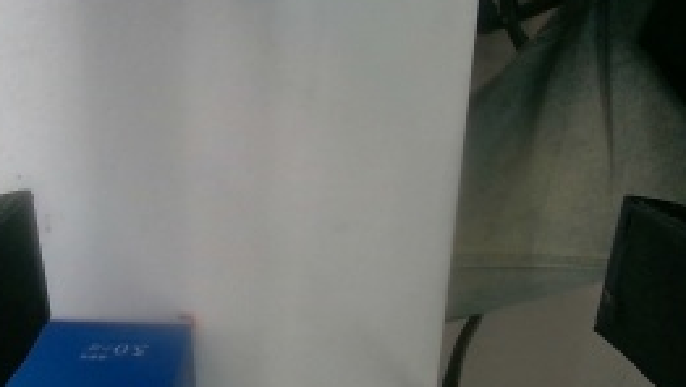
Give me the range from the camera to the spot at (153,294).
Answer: 12.2 inches
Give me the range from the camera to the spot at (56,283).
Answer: 11.9 inches
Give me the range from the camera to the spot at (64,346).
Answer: 11.3 inches
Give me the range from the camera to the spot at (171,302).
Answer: 12.3 inches
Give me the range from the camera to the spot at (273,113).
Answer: 11.3 inches
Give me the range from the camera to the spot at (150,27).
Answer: 10.5 inches
